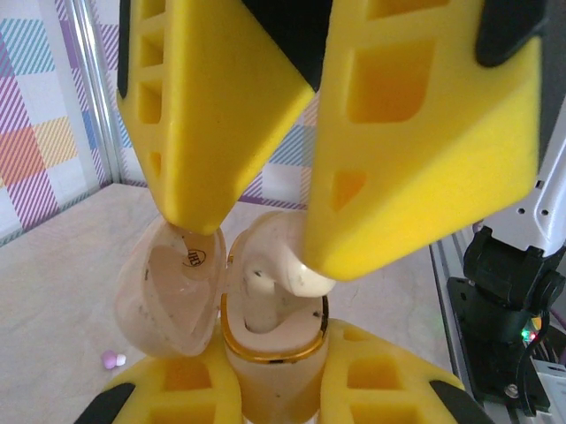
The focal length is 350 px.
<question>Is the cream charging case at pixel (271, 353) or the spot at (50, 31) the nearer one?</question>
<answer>cream charging case at pixel (271, 353)</answer>
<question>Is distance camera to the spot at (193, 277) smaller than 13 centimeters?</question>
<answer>yes</answer>
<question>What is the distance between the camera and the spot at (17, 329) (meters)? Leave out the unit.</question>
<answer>0.428</answer>
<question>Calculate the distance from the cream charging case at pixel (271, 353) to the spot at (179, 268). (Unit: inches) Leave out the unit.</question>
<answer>1.0</answer>
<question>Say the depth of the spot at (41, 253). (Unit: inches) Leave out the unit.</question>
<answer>22.4</answer>
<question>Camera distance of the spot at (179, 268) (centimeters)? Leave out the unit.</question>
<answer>6.9</answer>
